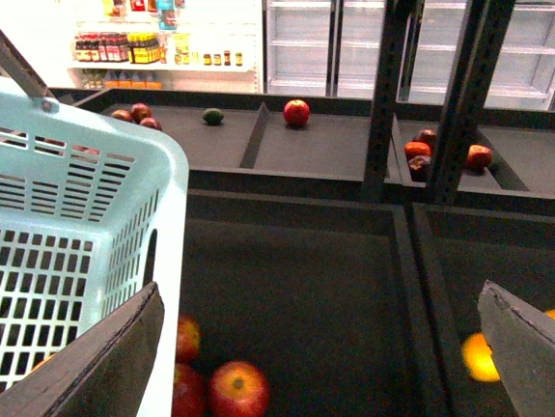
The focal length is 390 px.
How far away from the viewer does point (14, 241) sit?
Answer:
403 mm
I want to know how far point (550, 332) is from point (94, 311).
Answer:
411 mm
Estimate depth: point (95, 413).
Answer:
73 mm
